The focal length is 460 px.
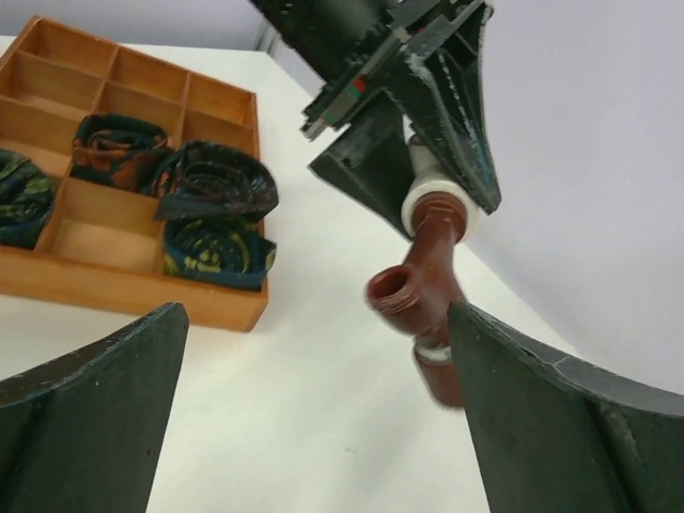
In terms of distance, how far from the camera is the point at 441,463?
0.41 m

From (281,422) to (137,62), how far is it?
17.57 inches

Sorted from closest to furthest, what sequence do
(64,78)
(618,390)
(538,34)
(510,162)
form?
(618,390) < (64,78) < (538,34) < (510,162)

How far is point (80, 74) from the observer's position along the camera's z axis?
46.1 cm

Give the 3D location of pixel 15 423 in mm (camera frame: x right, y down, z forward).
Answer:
(-47, 24, 64)

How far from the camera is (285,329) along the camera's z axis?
0.42 meters

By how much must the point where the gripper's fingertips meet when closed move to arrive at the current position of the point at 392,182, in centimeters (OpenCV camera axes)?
(3.6, -5.8, 10.8)

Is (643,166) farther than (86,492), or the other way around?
(643,166)

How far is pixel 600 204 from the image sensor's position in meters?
0.60

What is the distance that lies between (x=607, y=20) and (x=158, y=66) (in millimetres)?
528

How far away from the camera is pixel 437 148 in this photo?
0.704ft

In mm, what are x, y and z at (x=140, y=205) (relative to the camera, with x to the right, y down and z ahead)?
(-173, -44, 388)

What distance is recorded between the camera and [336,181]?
10.04 inches

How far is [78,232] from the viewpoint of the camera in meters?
0.38

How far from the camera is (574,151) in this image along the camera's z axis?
0.60m

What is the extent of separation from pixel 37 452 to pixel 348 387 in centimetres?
35.9

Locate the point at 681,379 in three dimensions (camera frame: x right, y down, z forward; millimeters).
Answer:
(430, 157, 602)

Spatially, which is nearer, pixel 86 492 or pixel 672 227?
pixel 86 492

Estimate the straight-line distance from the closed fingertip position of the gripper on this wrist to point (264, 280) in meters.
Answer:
0.24

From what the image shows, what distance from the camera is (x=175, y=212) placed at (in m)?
0.34

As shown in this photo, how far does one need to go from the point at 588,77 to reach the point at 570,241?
207 mm

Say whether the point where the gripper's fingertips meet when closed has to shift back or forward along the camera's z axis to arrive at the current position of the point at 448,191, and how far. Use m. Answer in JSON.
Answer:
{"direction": "forward", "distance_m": 0.076}

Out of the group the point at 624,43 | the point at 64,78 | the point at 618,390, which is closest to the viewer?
the point at 618,390

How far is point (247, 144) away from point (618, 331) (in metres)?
0.54

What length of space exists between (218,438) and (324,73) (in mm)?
256

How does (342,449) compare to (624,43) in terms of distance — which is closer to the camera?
(342,449)

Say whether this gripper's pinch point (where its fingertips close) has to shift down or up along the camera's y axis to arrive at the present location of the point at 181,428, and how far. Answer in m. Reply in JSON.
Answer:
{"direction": "down", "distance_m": 0.104}
